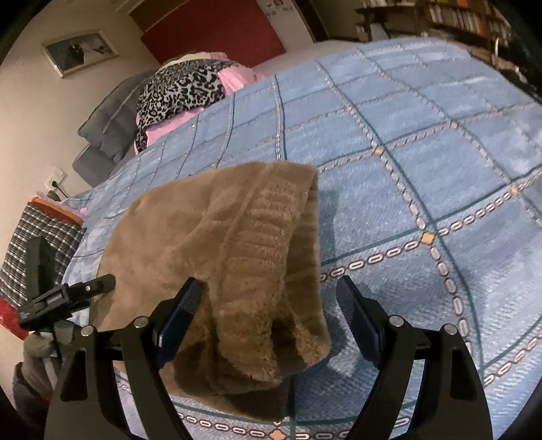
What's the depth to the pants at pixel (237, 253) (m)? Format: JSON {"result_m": 0.116}
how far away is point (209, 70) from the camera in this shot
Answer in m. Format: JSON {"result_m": 0.789}
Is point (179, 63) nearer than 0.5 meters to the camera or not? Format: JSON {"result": false}
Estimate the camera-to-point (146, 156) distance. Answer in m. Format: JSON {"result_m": 0.617}
